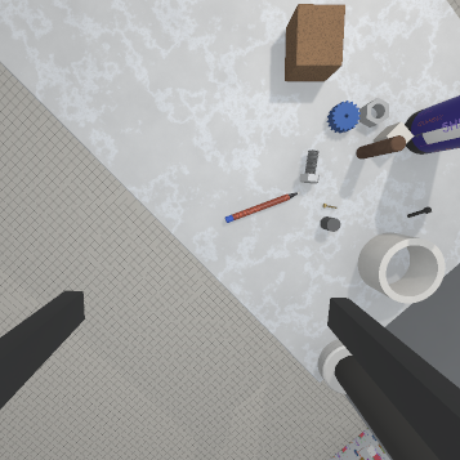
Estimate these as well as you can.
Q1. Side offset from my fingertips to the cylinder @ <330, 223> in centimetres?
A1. right 18.0

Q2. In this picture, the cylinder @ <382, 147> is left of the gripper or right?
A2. right

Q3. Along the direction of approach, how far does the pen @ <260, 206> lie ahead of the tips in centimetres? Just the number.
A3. 27.2

